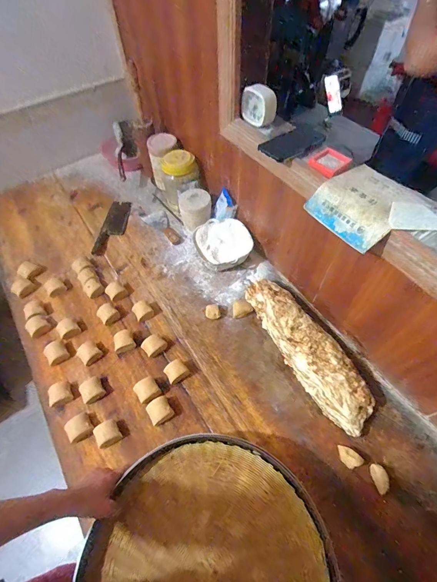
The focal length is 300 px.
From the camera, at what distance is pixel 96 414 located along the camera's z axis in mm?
785

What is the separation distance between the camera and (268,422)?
771 mm

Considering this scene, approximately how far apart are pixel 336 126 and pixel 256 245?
0.805 metres

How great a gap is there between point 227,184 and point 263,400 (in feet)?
2.219

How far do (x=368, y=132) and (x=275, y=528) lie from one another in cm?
157.6

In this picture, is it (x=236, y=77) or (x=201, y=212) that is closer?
(x=236, y=77)

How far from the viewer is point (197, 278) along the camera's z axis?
100.6cm

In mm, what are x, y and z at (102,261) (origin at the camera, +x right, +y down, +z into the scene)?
(-408, -104, 1064)

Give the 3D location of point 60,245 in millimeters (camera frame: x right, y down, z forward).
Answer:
(-635, -184, 1216)

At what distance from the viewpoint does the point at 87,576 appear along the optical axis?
54.3cm

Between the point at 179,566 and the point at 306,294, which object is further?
the point at 306,294

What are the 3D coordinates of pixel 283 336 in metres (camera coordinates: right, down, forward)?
(0.177, 0.125, 0.825)

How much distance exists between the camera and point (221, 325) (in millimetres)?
917

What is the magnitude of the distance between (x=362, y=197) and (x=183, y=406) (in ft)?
2.132

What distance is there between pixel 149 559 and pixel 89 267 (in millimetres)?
820

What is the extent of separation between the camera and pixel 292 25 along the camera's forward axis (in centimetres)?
113.9

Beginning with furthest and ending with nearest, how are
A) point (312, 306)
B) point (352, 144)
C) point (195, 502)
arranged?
point (352, 144)
point (312, 306)
point (195, 502)

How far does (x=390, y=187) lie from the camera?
2.068 feet

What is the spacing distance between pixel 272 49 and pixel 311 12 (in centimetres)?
17.8

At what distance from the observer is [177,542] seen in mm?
585

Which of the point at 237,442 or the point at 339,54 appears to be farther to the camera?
the point at 339,54

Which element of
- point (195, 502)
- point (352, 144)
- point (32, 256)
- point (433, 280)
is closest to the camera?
point (433, 280)

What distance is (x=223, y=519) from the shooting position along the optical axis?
0.604 meters
